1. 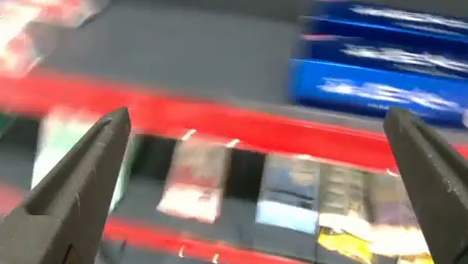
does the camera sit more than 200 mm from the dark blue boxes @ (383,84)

Yes

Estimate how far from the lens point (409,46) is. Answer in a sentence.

Point (409,46) sits about 290 mm away.

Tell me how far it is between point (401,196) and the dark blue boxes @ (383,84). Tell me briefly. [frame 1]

467 mm or so.

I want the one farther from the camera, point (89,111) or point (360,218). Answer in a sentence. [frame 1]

It's point (360,218).

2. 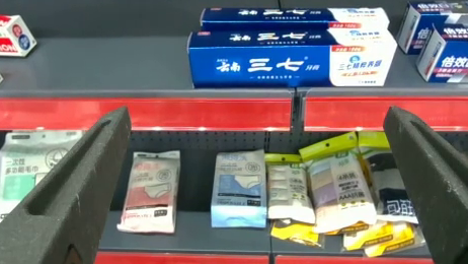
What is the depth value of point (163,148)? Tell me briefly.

847 mm from the camera.

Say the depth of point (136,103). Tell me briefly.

Approximately 386 mm.

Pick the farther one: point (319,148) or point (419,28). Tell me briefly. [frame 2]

Point (319,148).

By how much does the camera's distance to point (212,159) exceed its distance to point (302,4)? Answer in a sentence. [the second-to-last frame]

It's 298 mm deeper.

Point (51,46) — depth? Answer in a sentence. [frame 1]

I'd say 372 mm.

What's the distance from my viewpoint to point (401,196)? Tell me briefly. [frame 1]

662 mm from the camera.

